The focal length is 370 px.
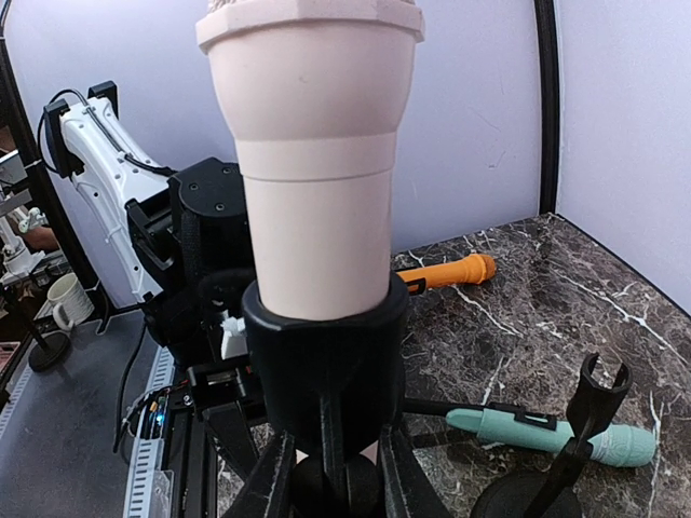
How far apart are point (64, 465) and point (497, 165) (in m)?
0.945

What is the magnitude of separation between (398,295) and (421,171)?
640mm

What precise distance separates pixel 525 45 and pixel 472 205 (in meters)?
0.360

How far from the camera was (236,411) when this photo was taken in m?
0.187

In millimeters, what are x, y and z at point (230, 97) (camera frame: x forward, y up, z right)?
(64, 31, -20)

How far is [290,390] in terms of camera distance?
0.277ft

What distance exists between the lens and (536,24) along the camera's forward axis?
562mm

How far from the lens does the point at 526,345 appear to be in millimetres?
445

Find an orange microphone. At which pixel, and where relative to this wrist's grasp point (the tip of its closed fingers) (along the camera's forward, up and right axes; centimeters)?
(448,273), offset (45.2, 3.1, 17.2)

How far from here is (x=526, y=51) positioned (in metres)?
0.589

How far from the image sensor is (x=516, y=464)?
1.031 feet

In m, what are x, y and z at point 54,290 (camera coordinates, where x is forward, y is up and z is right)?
(0.686, -0.072, -0.652)

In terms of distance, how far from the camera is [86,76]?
1.571 feet

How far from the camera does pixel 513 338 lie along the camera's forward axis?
0.463 m

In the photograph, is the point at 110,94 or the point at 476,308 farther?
the point at 476,308

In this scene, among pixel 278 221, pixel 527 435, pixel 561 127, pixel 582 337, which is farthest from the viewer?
pixel 561 127

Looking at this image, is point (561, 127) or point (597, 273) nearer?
point (597, 273)

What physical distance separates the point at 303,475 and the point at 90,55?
686mm
